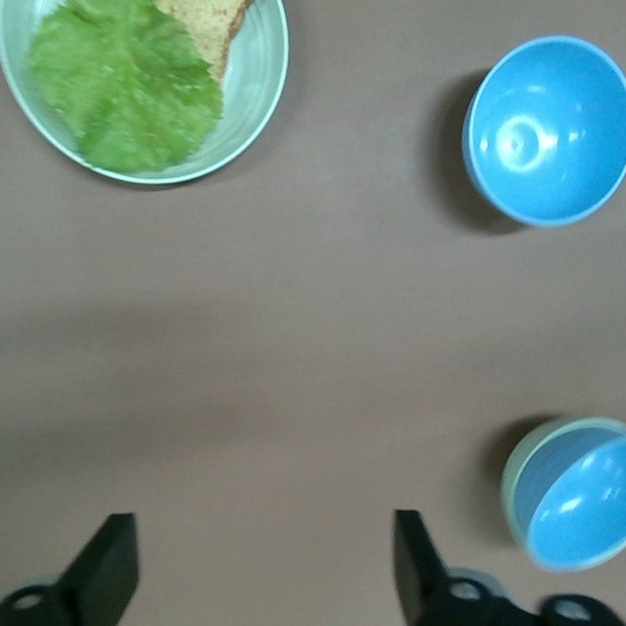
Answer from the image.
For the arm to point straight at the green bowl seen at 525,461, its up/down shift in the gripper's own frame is 8 cm down.
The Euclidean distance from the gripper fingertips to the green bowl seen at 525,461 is 35 cm.
